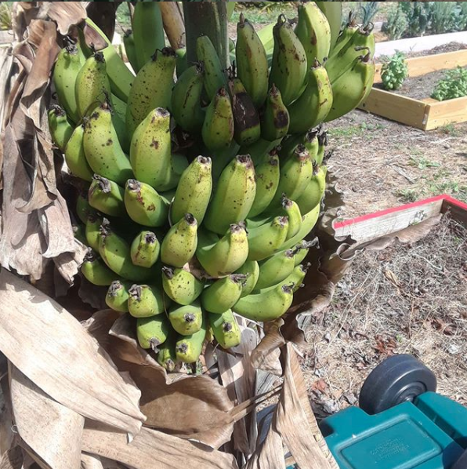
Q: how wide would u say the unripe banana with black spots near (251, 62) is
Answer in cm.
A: about 4.7 cm
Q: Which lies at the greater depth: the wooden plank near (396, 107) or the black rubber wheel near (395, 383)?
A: the wooden plank
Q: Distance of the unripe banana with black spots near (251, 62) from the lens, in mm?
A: about 1209 mm
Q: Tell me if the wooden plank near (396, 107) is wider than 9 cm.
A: yes
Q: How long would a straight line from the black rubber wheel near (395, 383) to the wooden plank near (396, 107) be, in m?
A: about 2.290 m
